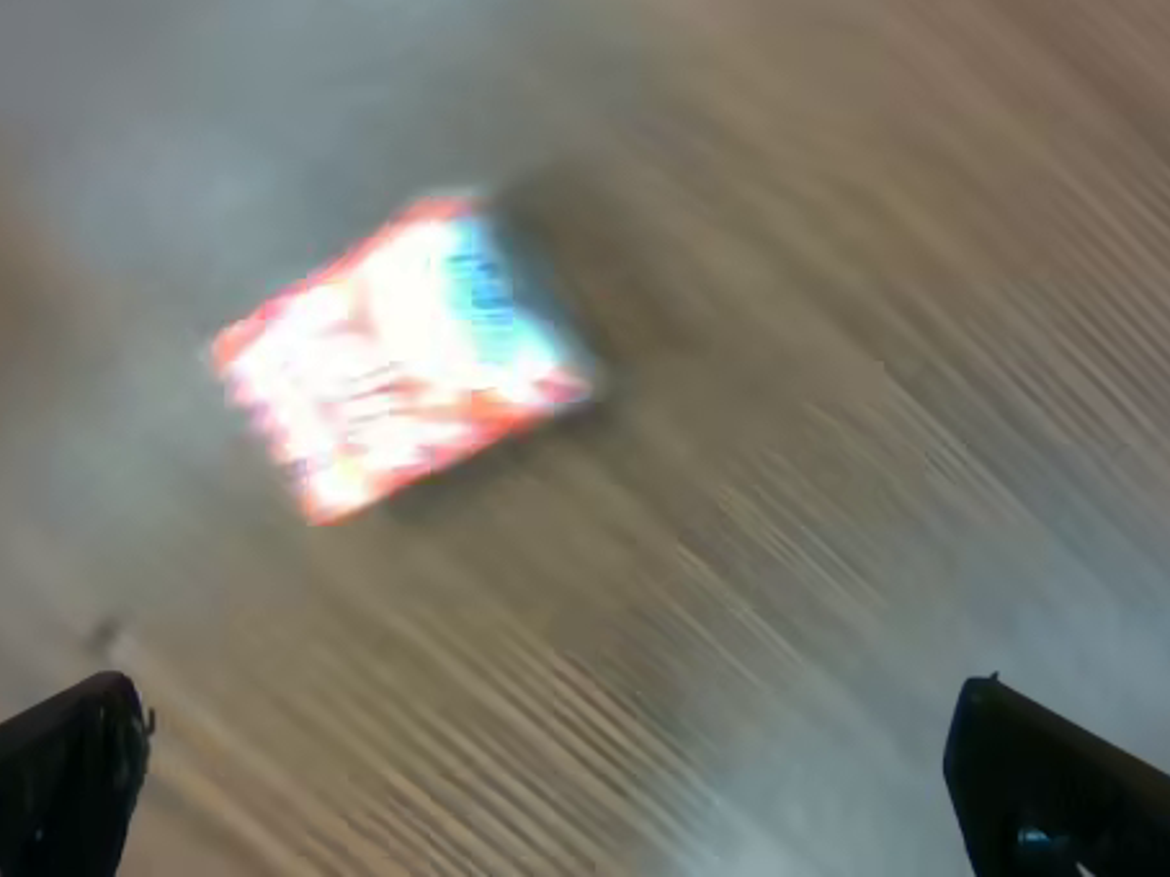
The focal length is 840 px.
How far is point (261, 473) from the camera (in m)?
0.230
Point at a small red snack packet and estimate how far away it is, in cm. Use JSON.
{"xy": [408, 359], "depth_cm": 17.5}
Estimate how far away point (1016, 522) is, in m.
0.197
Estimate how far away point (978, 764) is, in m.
0.089
